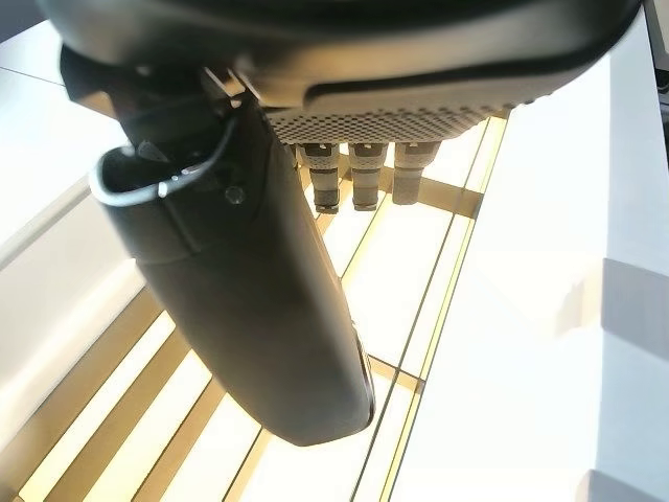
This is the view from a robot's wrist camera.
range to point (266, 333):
6.7 centimeters
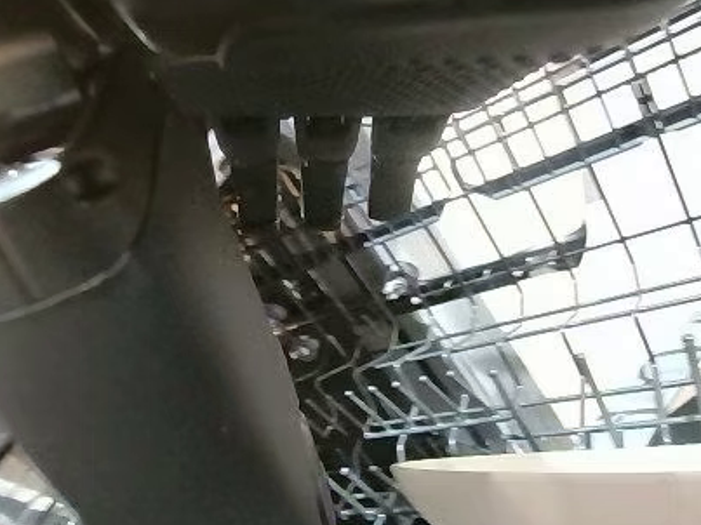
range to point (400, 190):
13.7 centimeters
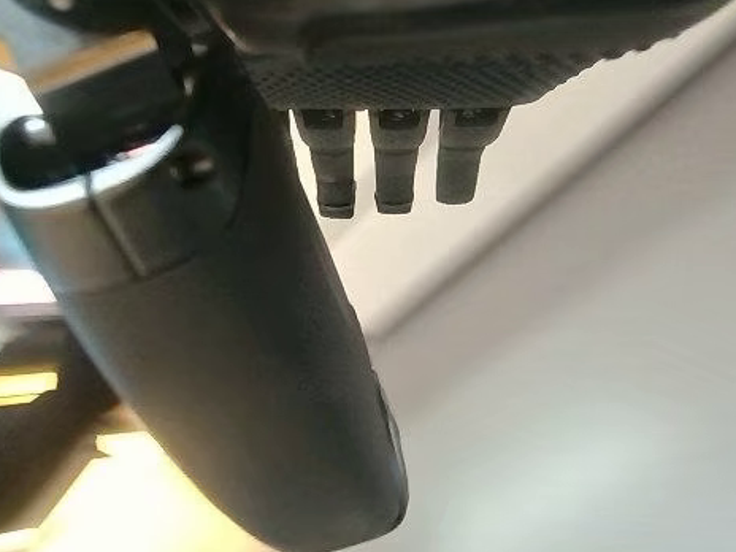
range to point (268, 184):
6.3 centimeters
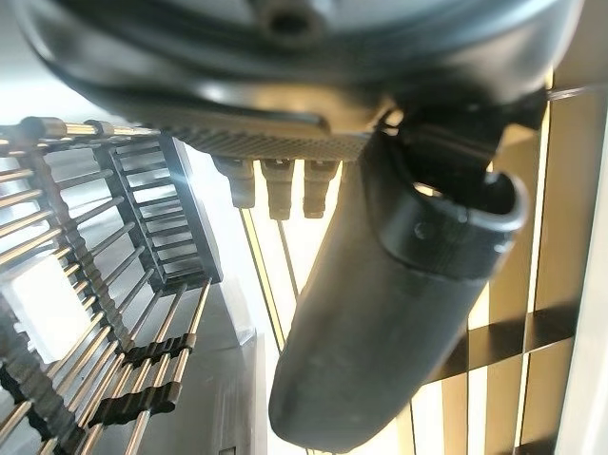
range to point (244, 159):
9.8 centimeters
